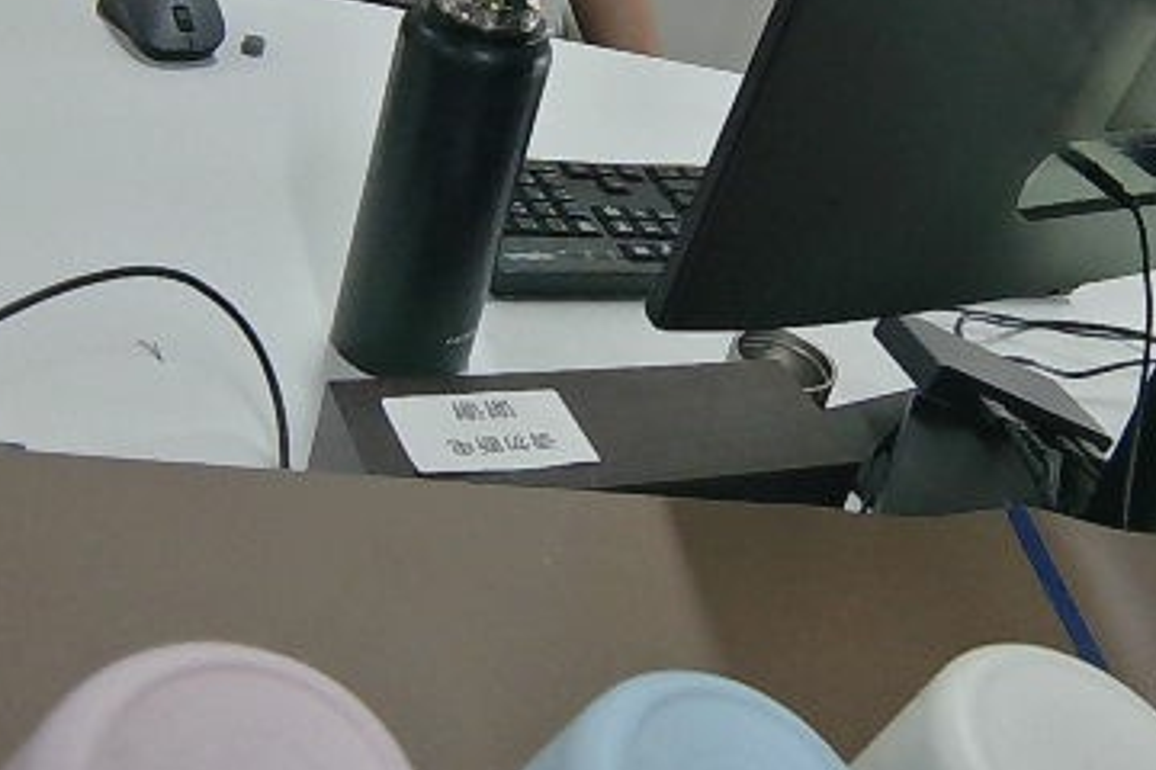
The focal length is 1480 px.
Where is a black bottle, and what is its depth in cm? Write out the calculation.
Position in the image: (467, 85)
Edge pixels: (378, 131), (518, 166)
Size in pixels = √((518 - 378)² + (166 - 131)²) = 144 px
True size ≈ 6.6 cm
Distance from the camera = focal length × true size / size in pixels = 1480 × 6.6 / 144 = 67.8 cm
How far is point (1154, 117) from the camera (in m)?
0.69
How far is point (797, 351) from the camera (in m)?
0.77
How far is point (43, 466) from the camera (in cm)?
46.6
